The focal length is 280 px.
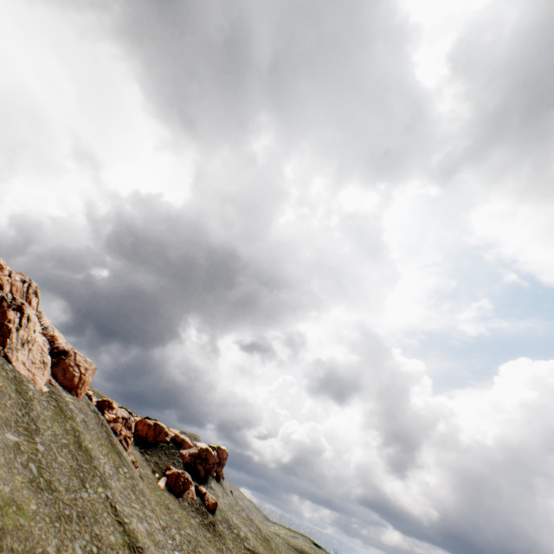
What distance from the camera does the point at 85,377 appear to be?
155ft

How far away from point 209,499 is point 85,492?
36458mm

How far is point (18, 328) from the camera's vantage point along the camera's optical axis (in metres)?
37.8

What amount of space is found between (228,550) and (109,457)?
1181 inches

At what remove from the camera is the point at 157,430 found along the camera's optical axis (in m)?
65.4

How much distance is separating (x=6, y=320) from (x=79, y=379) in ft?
49.8

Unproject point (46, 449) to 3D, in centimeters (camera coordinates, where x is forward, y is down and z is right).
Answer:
(2944, 1835, -2452)

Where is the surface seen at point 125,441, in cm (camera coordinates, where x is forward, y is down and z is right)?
(4850, 2872, -2645)

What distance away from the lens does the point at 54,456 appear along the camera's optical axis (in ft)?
97.7

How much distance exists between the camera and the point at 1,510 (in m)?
19.8

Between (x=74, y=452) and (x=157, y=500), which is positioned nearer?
(x=74, y=452)

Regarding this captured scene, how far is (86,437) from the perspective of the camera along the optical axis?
37.9 m

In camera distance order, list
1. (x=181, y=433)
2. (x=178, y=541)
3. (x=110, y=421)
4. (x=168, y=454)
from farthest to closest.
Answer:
(x=181, y=433) → (x=168, y=454) → (x=110, y=421) → (x=178, y=541)

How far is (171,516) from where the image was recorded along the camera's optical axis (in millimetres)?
45812

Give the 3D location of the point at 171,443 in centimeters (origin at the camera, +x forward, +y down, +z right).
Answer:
(6619, 3982, -2513)

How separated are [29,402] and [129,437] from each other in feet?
72.3

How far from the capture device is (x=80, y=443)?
35.6 metres

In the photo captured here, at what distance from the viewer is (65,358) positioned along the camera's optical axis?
4653cm

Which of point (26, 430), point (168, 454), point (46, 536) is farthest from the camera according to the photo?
point (168, 454)

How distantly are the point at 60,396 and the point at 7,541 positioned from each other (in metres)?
25.5

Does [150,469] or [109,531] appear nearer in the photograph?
[109,531]

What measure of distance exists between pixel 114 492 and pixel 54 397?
15.5 metres

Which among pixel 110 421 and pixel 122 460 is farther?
pixel 110 421
